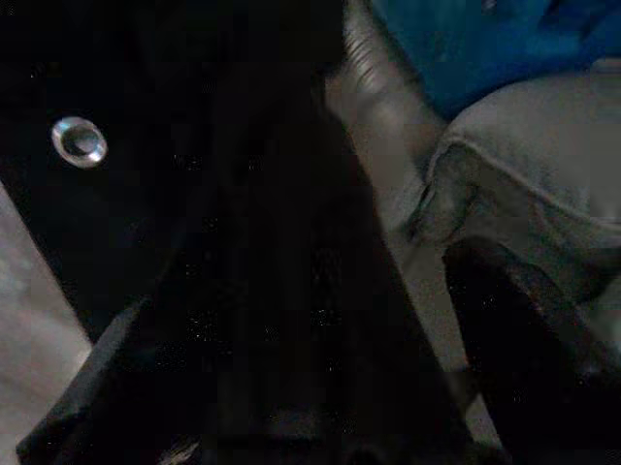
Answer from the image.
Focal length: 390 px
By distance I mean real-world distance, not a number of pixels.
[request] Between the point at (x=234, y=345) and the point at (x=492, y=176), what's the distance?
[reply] 0.363 meters.
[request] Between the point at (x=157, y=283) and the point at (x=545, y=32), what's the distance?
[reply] 0.418 meters.
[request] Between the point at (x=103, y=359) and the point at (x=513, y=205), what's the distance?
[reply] 0.381 meters.
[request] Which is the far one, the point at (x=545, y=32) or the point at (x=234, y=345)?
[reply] The point at (x=545, y=32).
